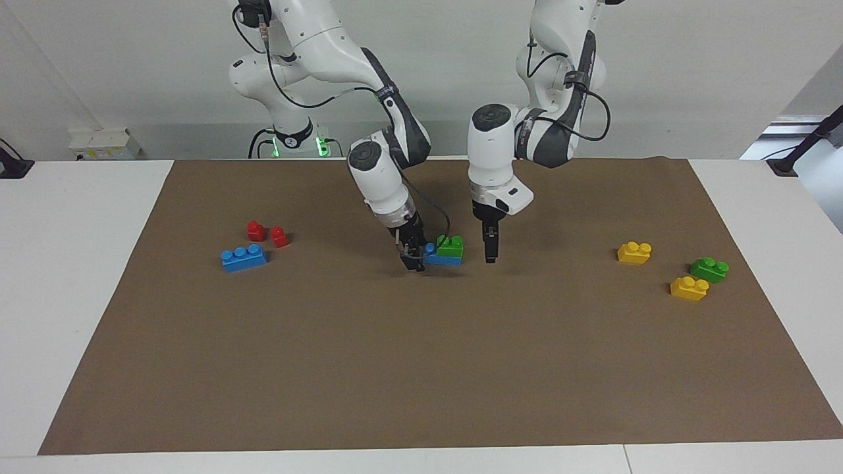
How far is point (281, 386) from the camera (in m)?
0.84
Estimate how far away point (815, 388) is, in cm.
86.7
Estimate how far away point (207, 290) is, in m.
0.97
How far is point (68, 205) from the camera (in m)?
1.11
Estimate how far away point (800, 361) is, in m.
0.91
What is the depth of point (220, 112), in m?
1.82
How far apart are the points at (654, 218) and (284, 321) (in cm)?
101.0
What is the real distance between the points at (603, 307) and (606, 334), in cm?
6.7
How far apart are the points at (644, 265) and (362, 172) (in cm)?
75.2
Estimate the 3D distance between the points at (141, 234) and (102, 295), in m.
0.18
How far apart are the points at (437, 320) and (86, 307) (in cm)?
81.3
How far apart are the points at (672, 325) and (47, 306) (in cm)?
145.2
